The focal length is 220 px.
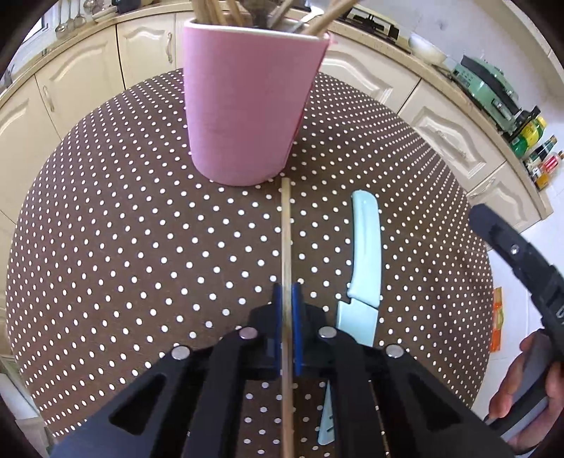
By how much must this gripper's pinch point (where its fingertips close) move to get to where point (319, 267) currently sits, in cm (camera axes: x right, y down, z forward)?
(2.3, -1.4, 0.7)

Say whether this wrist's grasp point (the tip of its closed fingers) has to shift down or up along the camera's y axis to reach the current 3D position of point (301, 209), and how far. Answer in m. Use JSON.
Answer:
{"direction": "up", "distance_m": 0.054}

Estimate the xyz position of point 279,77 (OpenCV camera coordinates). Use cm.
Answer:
(-0.2, -7.5, 8.3)

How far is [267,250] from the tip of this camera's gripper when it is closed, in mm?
28

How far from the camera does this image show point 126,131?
5.95 inches

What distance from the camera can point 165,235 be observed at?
0.405 ft

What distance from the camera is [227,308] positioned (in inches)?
4.53

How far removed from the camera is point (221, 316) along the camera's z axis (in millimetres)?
112

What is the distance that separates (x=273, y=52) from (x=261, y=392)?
0.17 metres

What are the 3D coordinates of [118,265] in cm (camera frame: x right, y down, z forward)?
(-10.5, 1.9, 10.7)

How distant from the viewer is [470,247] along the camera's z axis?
18.9 cm

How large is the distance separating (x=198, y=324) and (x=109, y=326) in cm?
6.0

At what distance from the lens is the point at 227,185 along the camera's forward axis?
0.15 metres

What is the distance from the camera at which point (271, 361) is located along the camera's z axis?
68 mm

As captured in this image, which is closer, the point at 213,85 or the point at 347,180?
the point at 213,85

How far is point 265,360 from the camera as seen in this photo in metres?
0.07

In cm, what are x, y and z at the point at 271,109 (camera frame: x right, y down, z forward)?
(-0.6, -6.7, 10.1)

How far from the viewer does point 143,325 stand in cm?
9.8

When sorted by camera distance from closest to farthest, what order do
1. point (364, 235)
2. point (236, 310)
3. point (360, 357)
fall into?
1. point (360, 357)
2. point (236, 310)
3. point (364, 235)

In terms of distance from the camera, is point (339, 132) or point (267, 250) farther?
point (339, 132)

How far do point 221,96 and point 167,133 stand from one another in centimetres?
10.6

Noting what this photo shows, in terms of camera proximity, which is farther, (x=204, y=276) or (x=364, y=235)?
(x=364, y=235)

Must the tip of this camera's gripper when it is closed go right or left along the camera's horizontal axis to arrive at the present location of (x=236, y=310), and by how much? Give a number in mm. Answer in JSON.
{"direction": "left", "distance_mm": 26}

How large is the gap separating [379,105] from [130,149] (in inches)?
13.28

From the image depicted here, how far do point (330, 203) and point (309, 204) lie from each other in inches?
0.69

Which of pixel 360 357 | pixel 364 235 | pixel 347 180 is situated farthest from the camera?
pixel 347 180

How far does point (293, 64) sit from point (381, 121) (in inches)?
8.88
